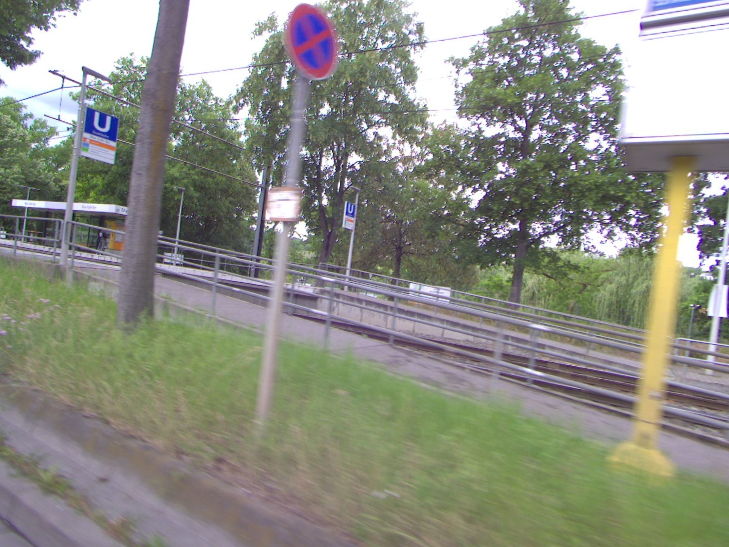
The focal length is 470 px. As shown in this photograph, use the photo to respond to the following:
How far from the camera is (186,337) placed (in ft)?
15.1

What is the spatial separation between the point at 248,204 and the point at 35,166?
26787mm

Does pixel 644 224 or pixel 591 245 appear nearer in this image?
pixel 644 224

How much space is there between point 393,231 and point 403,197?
301 inches

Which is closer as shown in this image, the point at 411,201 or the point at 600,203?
the point at 600,203

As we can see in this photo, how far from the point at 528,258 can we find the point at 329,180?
1057 centimetres

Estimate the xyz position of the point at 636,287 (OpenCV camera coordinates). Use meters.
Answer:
(29.83, 1.47, 52.62)

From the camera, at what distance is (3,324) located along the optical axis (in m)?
4.12

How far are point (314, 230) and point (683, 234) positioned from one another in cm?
2347

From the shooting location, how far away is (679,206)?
11.2ft

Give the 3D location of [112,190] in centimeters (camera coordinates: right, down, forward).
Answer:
(-1873, -594, 3457)

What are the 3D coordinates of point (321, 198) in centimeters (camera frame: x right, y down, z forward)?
(-211, -351, 2289)

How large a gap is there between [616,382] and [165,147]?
9.64 m

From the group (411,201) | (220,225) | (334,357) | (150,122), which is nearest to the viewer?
(150,122)

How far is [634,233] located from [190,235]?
30.9 metres

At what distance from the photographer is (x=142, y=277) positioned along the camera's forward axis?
16.9 ft

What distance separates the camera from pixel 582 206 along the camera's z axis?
15.7m

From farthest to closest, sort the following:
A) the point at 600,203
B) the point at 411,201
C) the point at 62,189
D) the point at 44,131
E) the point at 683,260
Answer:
the point at 44,131 > the point at 62,189 > the point at 411,201 > the point at 600,203 > the point at 683,260

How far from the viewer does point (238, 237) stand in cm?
3880

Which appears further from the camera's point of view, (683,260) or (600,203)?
(600,203)

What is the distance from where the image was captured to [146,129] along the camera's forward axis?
5092 millimetres

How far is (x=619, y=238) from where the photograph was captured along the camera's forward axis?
21.0 meters

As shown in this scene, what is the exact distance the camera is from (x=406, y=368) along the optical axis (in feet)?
19.5
